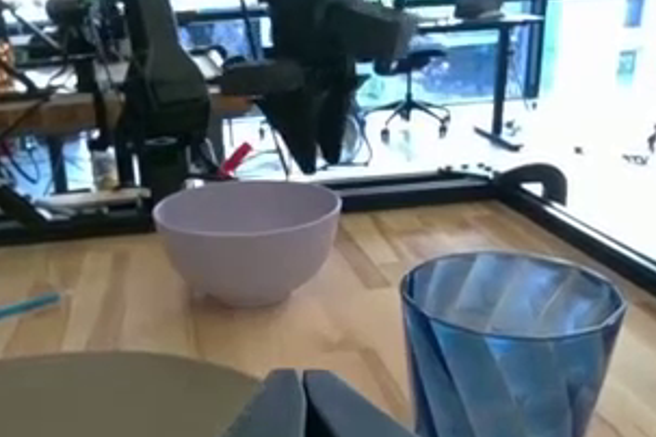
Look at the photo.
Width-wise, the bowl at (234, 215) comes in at 124 millimeters.
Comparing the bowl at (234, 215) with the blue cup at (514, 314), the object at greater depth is the bowl.
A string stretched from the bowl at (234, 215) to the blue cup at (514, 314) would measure 341 millimeters.
